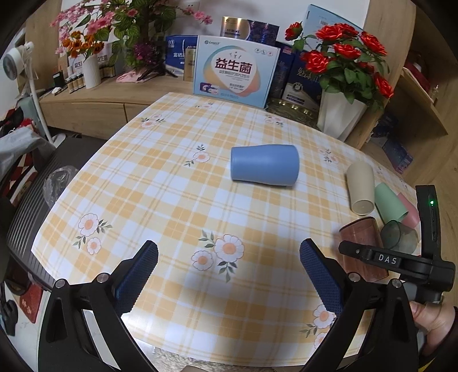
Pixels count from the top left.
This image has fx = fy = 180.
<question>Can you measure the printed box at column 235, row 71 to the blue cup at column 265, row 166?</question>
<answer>About 434 mm.</answer>
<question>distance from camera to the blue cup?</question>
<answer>I'd estimate 262 mm.</answer>
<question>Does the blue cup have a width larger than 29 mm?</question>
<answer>yep</answer>
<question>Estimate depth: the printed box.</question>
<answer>The depth is 498 mm.</answer>
